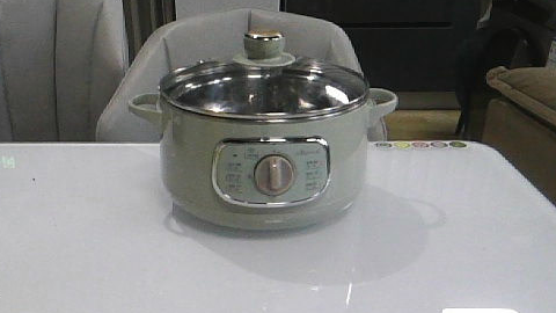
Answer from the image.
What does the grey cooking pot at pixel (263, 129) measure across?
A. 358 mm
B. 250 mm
B
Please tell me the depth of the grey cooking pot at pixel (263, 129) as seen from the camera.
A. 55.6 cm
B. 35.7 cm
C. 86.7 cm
A
